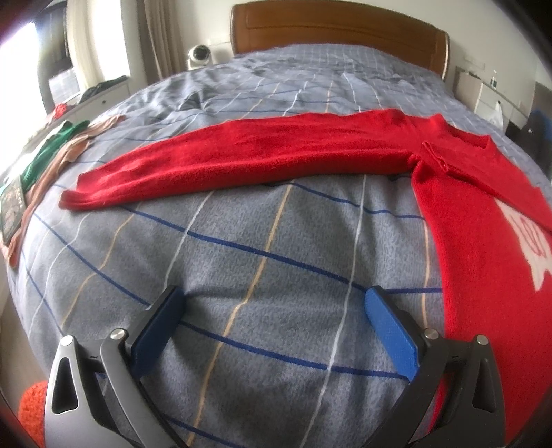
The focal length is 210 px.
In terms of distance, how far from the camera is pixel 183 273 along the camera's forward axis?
9.4 centimetres

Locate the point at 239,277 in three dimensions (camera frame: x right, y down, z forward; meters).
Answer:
(-0.015, 0.022, 0.093)

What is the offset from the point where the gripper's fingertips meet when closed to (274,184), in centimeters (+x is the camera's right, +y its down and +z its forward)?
(0.0, -6.3, 0.7)

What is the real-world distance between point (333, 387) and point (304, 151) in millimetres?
151

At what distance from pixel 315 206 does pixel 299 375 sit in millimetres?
90

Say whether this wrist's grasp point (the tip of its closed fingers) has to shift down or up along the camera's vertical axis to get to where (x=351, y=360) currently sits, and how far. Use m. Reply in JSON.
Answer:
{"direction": "down", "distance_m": 0.018}

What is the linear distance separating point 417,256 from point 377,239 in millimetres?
26

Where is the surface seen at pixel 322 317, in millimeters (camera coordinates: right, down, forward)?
(20, 37, 81)

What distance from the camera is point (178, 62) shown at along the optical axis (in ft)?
4.87

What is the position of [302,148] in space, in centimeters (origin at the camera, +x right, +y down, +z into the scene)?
(2.2, -6.3, 15.8)

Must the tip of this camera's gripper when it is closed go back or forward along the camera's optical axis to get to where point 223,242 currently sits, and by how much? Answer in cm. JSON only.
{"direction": "back", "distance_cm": 2.5}

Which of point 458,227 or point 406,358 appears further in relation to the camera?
point 458,227

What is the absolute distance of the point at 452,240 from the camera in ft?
0.32

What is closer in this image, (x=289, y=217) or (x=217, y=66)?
(x=289, y=217)

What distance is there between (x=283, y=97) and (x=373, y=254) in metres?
0.28

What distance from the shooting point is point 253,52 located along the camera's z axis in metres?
1.19

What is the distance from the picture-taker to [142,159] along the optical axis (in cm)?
16.5

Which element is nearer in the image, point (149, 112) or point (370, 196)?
point (370, 196)

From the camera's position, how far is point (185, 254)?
0.10m

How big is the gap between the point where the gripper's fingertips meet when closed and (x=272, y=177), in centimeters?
7.0

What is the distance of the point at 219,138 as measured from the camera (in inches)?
6.98

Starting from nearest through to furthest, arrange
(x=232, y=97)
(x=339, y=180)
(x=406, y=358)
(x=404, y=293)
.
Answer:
(x=406, y=358)
(x=404, y=293)
(x=339, y=180)
(x=232, y=97)

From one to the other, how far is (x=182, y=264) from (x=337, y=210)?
0.09 m

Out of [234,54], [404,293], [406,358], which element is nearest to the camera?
[406,358]

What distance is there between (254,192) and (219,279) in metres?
0.06

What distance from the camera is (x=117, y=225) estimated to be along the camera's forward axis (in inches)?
4.55

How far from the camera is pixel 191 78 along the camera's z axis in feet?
1.64
